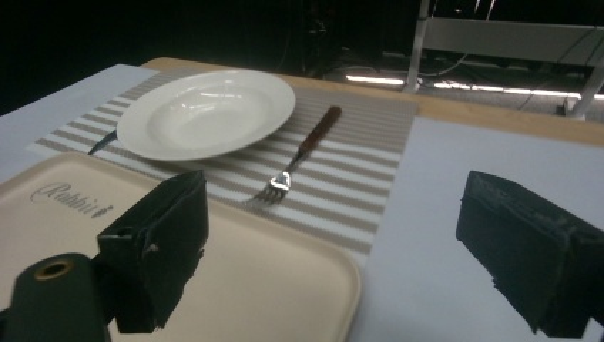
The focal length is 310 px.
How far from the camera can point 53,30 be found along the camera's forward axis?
752mm

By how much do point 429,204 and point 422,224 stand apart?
26 mm

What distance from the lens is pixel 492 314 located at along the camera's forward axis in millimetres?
206

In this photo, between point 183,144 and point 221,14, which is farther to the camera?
point 221,14

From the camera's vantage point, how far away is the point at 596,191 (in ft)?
0.92

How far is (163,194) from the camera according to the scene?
0.08m

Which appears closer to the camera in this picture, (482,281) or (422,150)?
(482,281)

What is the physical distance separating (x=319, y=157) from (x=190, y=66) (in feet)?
1.35

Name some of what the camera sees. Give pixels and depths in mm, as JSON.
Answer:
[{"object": "tray", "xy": [299, 284], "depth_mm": 229}]

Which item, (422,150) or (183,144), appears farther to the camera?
(183,144)

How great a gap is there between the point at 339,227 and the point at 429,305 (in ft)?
0.30

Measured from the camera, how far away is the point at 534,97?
157.5 cm

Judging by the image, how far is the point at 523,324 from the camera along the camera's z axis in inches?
7.90

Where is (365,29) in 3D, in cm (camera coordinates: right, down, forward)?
(36.4, -80.6, 175.7)

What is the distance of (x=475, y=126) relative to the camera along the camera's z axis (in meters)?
0.40

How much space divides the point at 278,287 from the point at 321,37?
6.071 ft

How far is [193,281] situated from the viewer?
0.775ft

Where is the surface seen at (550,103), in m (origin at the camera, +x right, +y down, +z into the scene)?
(1.231, -0.333, 1.518)
